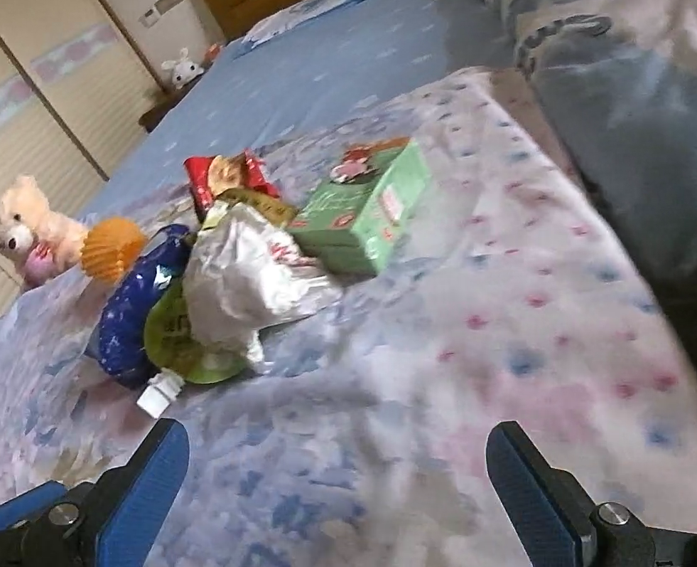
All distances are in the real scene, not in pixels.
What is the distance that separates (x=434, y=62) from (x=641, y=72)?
484mm

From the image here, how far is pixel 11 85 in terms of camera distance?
1377 mm

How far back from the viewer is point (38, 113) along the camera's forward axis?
1.530 meters

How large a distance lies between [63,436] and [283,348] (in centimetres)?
19.5

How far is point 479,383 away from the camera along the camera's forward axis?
0.154 meters

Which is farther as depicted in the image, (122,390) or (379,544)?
(122,390)

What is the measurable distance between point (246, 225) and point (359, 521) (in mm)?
128

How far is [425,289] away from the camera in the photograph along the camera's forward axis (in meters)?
0.194

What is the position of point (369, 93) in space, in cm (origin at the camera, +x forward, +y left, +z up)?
(66.5, -3.6, 30.8)

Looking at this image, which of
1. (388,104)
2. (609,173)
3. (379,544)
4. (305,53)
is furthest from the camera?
(305,53)

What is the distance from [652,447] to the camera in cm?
10.6

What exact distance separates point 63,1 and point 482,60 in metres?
2.380

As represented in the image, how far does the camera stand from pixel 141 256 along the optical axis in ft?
0.859

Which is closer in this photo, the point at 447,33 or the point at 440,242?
the point at 440,242

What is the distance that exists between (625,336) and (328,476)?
0.404 ft

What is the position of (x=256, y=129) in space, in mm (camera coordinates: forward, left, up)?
(790, 173, 295)

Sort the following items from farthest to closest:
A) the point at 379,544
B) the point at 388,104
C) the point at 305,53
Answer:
1. the point at 305,53
2. the point at 388,104
3. the point at 379,544

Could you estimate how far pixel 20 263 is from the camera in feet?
1.818

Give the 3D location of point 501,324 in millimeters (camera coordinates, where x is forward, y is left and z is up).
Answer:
(167, -61, -16)

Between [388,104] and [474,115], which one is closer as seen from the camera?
[474,115]

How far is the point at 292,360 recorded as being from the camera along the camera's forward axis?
0.207 meters

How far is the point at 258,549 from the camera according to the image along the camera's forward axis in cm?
14.3

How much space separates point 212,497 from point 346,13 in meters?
1.617
